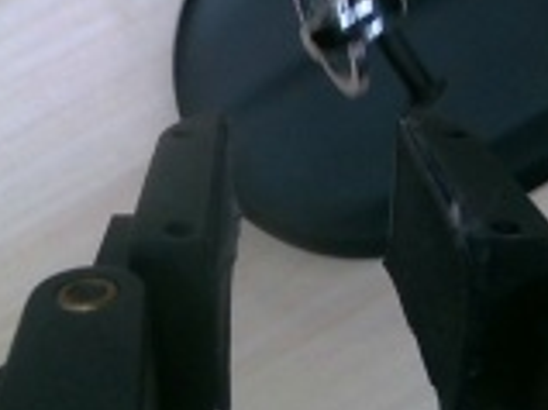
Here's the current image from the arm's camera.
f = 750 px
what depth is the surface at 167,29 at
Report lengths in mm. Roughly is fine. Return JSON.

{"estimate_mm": 303}

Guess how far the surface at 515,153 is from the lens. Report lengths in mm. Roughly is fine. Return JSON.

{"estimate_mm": 323}

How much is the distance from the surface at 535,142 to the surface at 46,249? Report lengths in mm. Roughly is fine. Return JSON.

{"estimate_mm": 213}

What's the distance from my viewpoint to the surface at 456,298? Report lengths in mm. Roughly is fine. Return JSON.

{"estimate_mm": 82}

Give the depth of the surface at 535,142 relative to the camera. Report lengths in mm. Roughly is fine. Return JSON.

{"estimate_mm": 324}

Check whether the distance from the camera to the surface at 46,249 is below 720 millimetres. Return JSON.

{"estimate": true}

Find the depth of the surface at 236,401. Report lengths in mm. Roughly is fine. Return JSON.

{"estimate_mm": 333}

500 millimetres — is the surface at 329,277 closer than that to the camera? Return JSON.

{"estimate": true}

